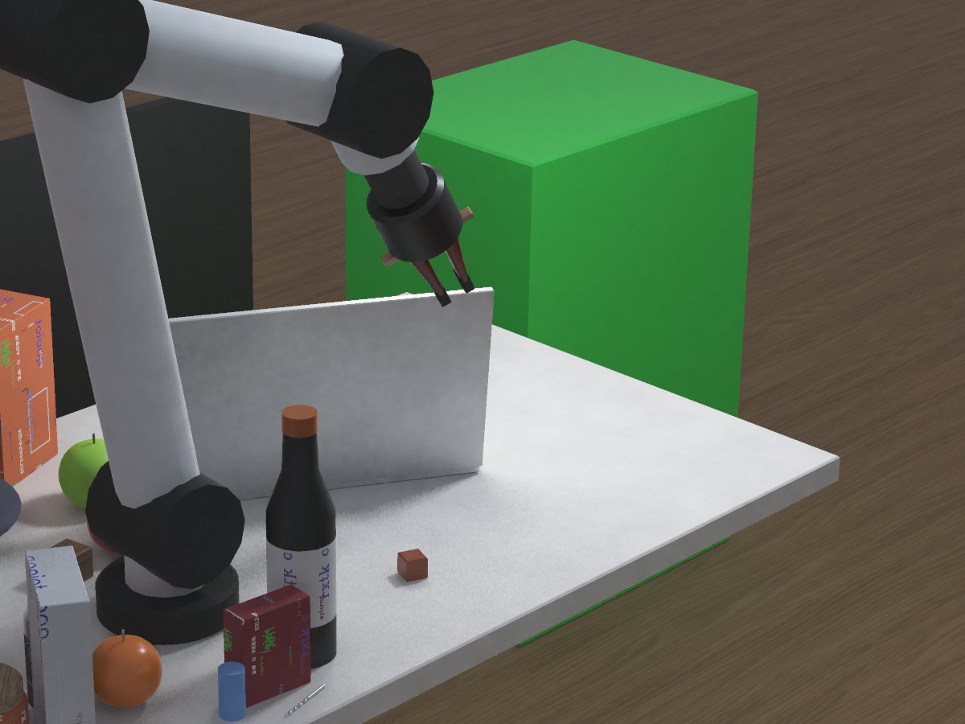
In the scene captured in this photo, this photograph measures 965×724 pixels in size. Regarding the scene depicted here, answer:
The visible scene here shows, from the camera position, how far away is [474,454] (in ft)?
8.463

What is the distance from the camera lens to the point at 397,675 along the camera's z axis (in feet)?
7.289

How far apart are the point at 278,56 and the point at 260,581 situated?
0.512 meters

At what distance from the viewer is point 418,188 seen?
7.590ft

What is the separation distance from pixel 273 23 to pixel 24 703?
14.755ft

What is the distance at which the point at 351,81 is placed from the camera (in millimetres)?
2176

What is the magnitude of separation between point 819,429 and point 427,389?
1800mm

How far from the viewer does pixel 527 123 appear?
341.1 cm

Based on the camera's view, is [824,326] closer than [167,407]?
No

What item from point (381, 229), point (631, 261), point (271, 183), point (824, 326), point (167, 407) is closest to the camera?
point (167, 407)

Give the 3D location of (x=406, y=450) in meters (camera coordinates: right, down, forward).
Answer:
(-0.075, 0.088, 2.553)

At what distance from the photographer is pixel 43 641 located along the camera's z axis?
1.982 m

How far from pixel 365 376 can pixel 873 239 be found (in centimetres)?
270.8

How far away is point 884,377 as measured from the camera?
4418 mm

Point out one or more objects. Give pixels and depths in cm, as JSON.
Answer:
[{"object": "cube", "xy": [412, 565], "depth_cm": 237.3}, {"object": "bottle", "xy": [304, 530], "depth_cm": 217.5}]

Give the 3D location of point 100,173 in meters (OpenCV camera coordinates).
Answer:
(-0.308, -0.152, 2.072)

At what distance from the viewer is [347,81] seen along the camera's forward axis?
7.148 feet

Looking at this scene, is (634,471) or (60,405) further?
(60,405)
